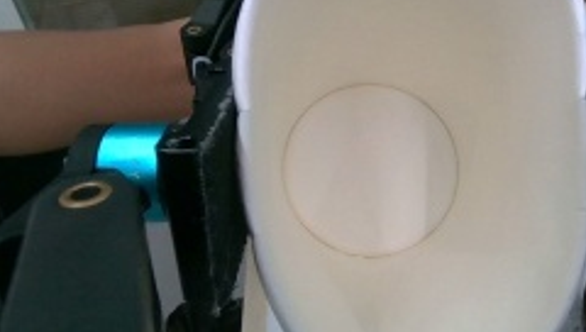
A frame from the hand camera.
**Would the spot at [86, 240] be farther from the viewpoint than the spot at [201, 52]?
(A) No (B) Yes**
(A)

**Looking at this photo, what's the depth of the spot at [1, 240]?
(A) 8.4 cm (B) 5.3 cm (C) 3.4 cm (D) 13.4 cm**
(A)

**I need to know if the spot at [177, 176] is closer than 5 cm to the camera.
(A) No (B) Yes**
(A)

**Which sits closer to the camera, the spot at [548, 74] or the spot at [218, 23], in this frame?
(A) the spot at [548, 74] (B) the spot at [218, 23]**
(A)

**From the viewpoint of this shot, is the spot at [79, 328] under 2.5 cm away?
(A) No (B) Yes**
(A)

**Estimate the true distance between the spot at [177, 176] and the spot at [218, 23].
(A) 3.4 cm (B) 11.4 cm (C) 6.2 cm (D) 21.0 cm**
(B)

